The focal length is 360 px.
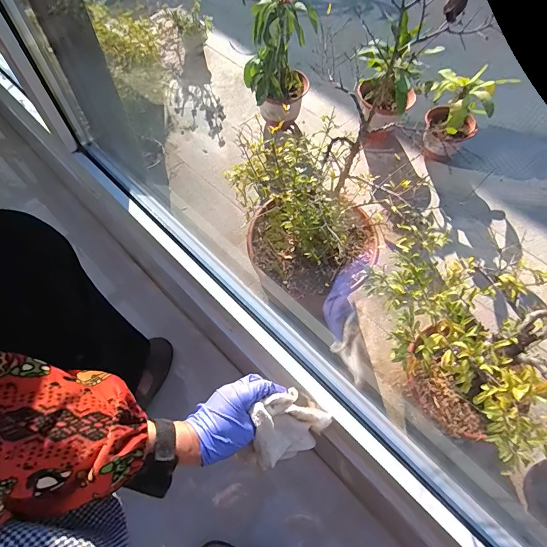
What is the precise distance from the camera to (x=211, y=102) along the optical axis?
1629 mm

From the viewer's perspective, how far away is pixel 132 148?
116.5 cm

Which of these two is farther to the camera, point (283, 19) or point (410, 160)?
point (410, 160)

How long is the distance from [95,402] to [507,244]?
140.4cm

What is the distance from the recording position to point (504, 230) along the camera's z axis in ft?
4.325

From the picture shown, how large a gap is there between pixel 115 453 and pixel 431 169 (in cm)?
147.2

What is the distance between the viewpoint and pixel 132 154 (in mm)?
1183

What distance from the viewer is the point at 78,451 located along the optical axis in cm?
33.4

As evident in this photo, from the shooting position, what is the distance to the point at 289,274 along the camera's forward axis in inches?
35.65

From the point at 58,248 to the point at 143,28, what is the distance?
0.877m

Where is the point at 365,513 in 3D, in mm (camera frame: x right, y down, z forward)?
(259, 675, 1018)

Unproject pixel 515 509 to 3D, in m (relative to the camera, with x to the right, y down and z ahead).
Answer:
(0.312, 0.305, 0.467)

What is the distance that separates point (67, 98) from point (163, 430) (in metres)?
1.273

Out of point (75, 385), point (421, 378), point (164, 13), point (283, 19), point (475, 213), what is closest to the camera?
point (75, 385)

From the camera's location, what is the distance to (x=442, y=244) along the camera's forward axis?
1312mm

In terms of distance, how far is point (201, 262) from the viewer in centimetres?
63.4

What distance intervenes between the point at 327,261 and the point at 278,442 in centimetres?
51.2

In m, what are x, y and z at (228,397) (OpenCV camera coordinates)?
(-0.055, 0.152, 0.444)

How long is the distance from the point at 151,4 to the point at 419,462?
87.08 inches

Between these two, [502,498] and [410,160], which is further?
[410,160]

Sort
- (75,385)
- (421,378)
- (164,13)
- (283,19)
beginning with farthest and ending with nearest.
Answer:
(164,13)
(283,19)
(421,378)
(75,385)

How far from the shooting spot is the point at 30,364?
0.337 meters

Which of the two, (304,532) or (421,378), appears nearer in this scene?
(421,378)
